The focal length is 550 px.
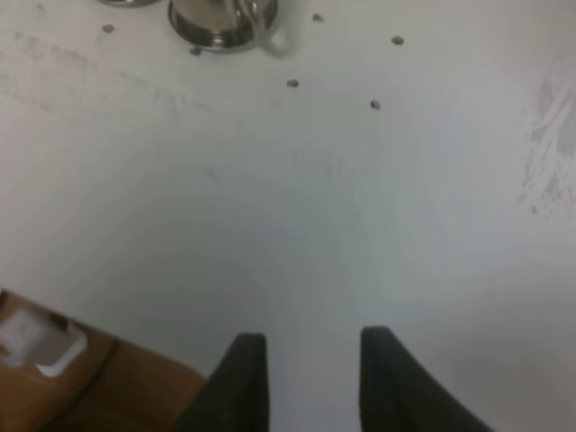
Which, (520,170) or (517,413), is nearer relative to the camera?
(517,413)

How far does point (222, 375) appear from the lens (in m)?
0.096

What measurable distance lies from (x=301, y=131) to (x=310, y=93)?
38 mm

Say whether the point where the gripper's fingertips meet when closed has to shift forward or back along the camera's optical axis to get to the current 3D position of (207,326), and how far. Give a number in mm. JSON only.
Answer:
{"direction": "forward", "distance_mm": 242}

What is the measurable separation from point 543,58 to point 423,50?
0.316ft

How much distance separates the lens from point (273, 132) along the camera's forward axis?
0.428m

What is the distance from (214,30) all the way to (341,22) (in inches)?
4.32

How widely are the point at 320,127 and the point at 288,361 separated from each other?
7.16 inches

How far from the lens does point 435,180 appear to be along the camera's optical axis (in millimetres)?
405

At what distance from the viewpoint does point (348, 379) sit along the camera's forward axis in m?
0.345

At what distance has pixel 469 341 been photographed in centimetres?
35.4

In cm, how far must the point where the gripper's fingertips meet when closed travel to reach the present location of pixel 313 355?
24.0

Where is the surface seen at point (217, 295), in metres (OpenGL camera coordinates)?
(-0.049, -0.053, -0.371)

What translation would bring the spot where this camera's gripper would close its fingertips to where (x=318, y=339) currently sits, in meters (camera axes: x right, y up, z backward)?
(0.015, -0.050, -0.236)

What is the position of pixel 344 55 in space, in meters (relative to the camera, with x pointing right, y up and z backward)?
(0.045, 0.135, -0.459)

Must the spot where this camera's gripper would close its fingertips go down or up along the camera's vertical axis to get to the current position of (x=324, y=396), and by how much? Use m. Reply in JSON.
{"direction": "down", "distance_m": 0.081}

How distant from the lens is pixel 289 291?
1.218 ft

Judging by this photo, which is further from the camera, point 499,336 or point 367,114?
point 367,114

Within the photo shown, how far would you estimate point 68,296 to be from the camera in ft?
1.227

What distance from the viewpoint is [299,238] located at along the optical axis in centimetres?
38.8

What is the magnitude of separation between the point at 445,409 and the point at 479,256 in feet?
1.027

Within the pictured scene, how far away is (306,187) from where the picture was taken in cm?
40.6

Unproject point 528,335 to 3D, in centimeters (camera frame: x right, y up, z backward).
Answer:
(15.2, -7.6, -35.4)

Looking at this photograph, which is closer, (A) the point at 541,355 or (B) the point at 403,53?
(A) the point at 541,355

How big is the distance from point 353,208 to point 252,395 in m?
0.311
